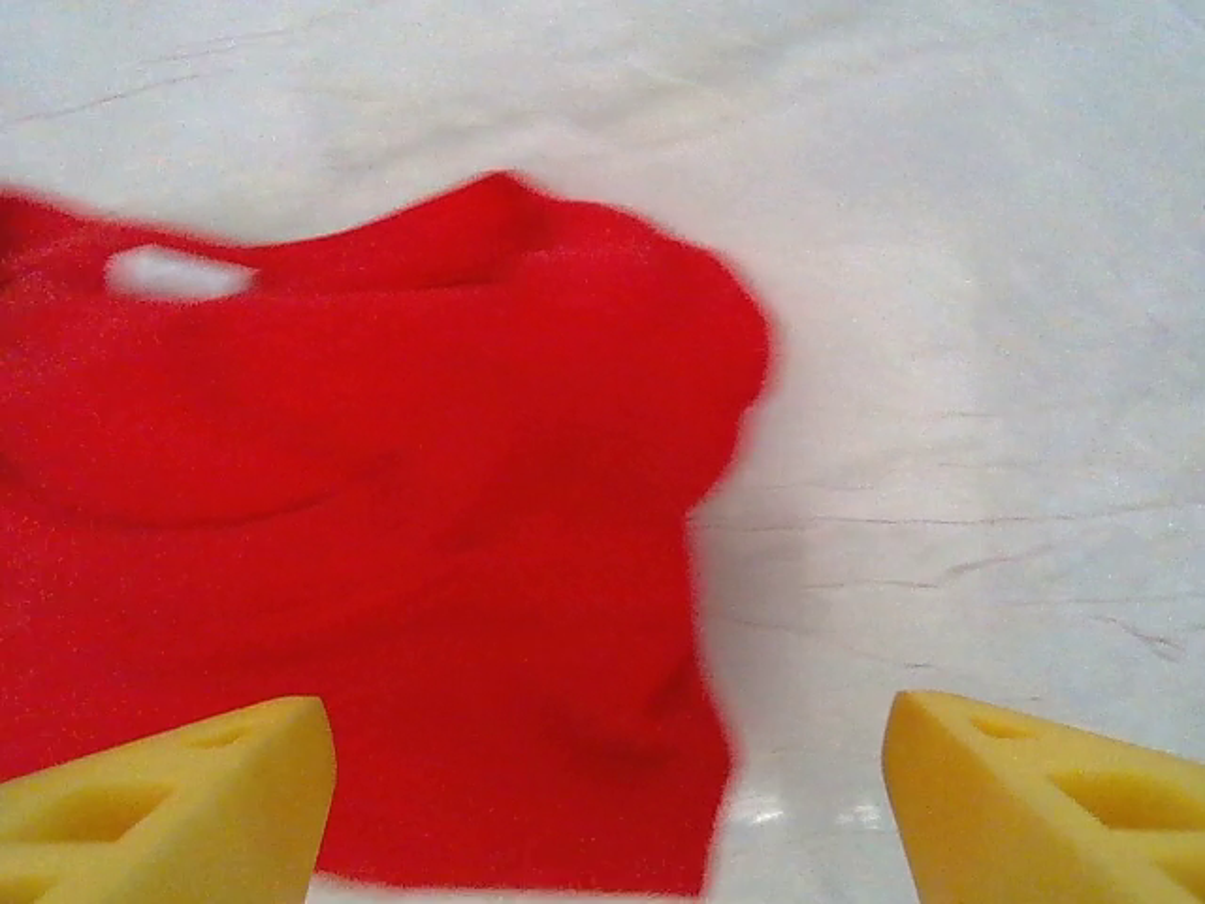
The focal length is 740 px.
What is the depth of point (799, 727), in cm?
18.9
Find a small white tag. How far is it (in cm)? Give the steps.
Position in the image: (157, 272)
Endpoints: (108, 265), (248, 283)
Size in the image = √((248 - 108)² + (283 - 265)²) = 141 px
Actual size ≈ 3.5 cm
Depth = focal length × actual size / size in the image = 740 × 3.5 / 141 = 18.4 cm
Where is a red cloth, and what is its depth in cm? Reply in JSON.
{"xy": [390, 481], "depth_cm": 16.2}
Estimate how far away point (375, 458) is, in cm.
16.3
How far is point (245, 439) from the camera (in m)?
0.165
